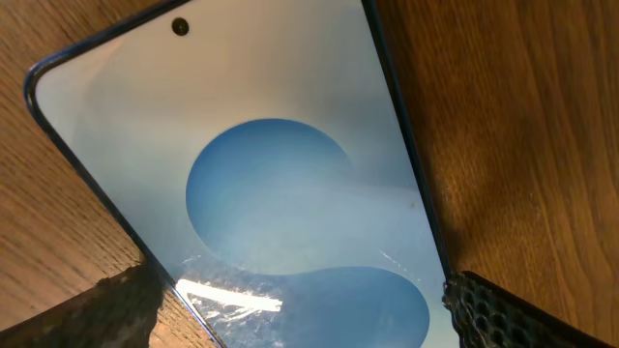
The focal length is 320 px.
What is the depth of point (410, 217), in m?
0.10
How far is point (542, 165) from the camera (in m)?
0.10
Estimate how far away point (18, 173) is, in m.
0.09
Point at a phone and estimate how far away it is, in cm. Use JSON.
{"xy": [220, 112], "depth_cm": 7.8}
